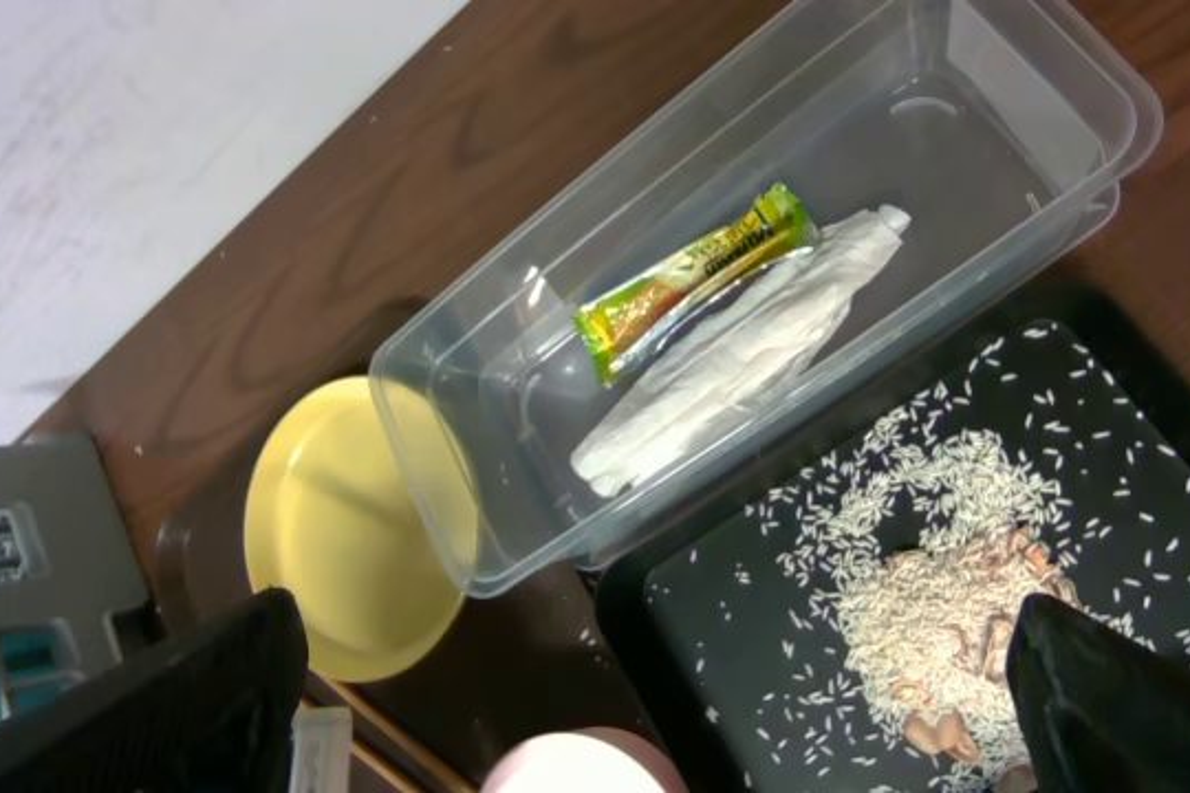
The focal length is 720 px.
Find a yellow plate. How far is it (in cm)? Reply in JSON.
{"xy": [338, 547], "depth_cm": 46.3}
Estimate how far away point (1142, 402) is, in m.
0.305
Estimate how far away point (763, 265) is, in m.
0.357
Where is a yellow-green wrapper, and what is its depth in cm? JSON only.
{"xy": [626, 320], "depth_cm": 38.0}
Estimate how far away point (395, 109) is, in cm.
48.6
